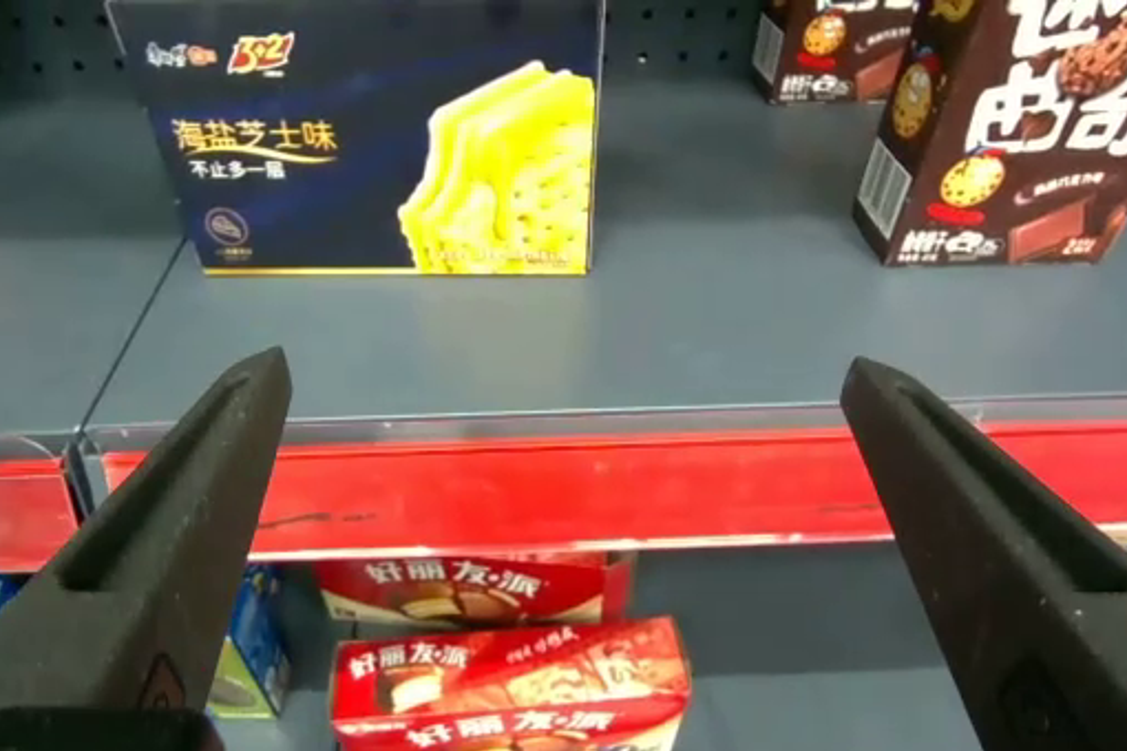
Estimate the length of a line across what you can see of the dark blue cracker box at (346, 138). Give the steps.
Real size ≈ 15.7 cm
Edges: (155, 138), (597, 138)
Size in pixels = 597 - 155 = 442 px
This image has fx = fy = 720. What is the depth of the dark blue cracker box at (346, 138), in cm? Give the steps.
Depth = focal length × real size / size in pixels = 720 × 15.7 / 442 = 25.6 cm
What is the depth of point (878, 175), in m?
0.296
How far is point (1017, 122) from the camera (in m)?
0.251
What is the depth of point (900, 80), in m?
0.276
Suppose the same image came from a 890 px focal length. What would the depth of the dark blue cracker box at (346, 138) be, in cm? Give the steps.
Depth = focal length × real size / size in pixels = 890 × 15.7 / 442 = 31.6 cm
